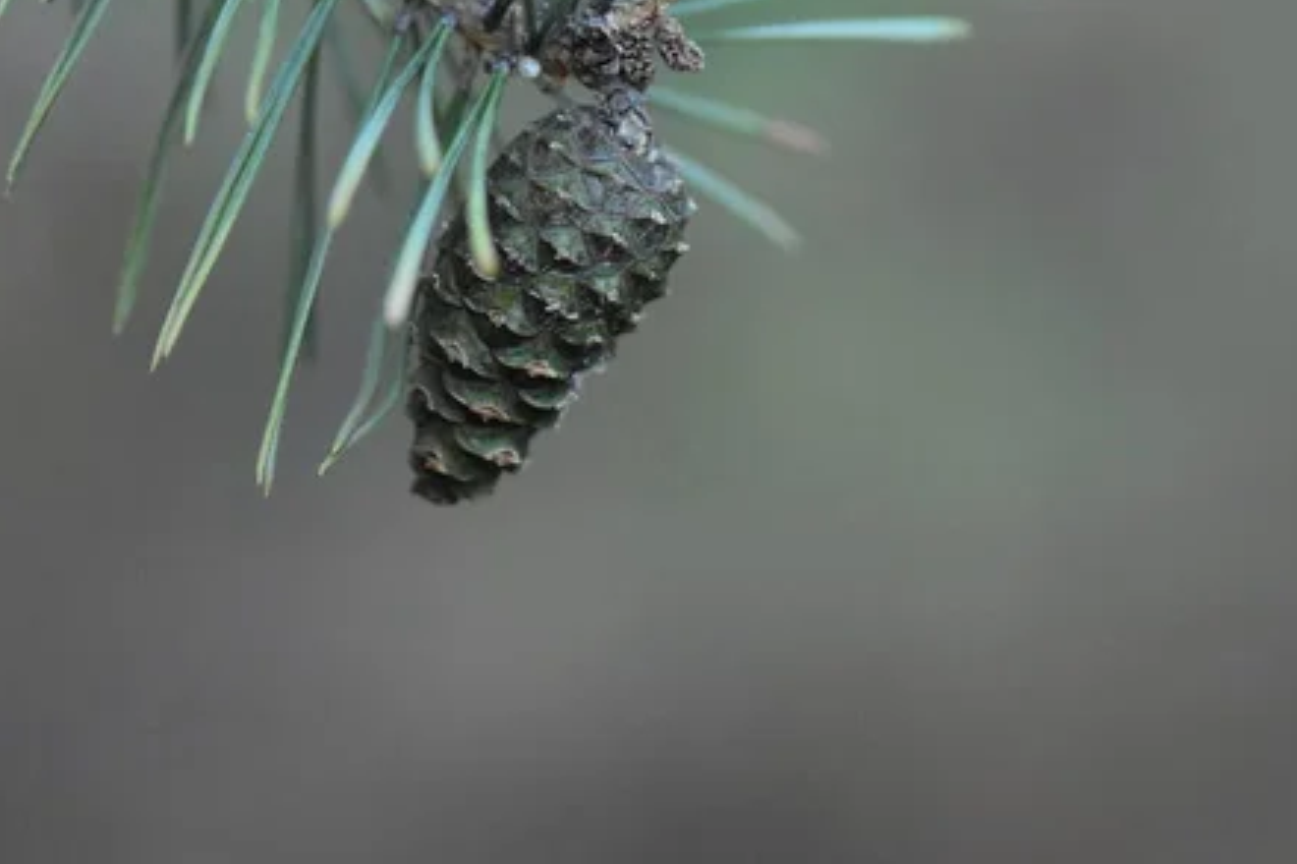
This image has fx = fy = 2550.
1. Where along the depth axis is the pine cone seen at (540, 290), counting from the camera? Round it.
25 cm
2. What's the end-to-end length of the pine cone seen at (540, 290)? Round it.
4 cm
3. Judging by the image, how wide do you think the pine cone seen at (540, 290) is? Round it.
2 cm
